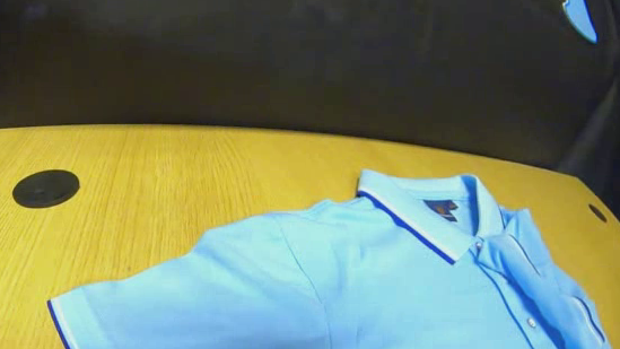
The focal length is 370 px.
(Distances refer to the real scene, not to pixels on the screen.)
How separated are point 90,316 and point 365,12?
0.415m

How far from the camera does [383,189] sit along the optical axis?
1.026ft

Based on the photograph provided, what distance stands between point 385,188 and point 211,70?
221mm

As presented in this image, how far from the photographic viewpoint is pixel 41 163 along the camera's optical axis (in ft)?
0.838

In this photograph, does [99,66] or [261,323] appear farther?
[99,66]

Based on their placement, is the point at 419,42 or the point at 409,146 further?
the point at 409,146

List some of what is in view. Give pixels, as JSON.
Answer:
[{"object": "black cable grommet", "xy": [46, 188]}]

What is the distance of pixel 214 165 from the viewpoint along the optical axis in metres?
0.315

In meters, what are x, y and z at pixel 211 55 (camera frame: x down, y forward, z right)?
(-0.144, 0.356, -0.092)

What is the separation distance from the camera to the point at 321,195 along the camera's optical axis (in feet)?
1.013

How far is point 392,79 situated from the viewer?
0.442m

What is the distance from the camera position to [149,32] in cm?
31.7

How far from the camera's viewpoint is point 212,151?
342 millimetres

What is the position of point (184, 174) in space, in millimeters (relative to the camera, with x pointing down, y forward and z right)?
(-1, 289, -104)

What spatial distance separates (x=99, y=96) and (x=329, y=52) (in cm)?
26.2

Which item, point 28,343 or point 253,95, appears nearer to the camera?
point 28,343

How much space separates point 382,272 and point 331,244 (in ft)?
0.129

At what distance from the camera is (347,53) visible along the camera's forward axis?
0.404m
